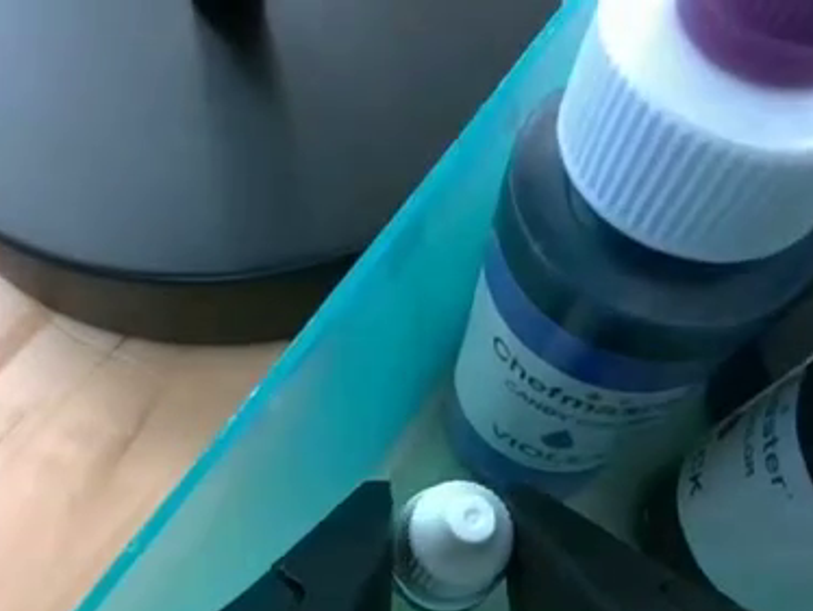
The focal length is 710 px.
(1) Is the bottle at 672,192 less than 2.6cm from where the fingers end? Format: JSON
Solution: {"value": false}
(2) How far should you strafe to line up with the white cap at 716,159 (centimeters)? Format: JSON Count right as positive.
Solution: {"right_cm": 1.7}
